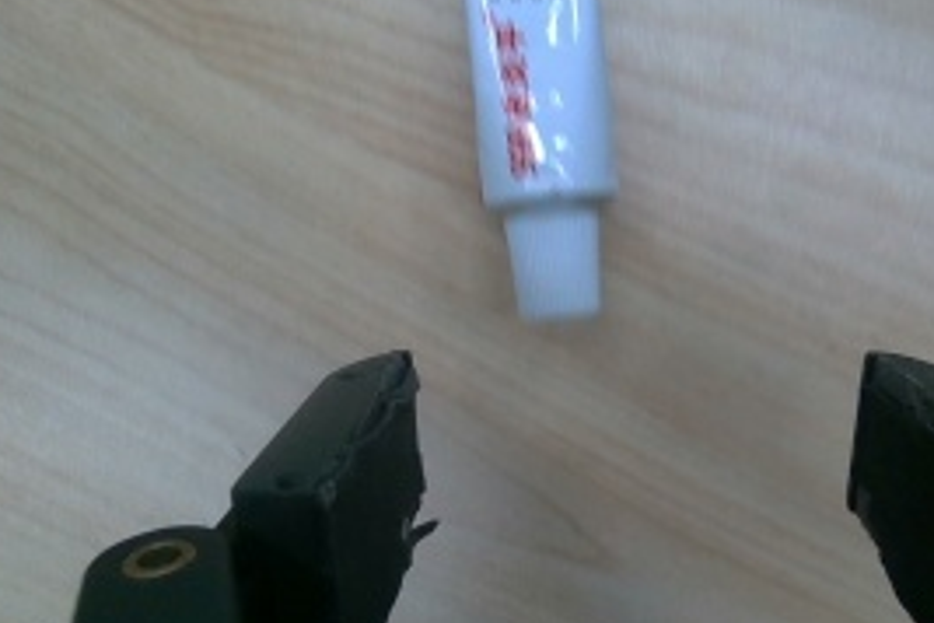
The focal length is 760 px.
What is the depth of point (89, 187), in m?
0.13
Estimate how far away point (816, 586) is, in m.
0.14
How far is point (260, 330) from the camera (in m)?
0.13
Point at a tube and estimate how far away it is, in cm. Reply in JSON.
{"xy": [543, 117], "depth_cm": 11.0}
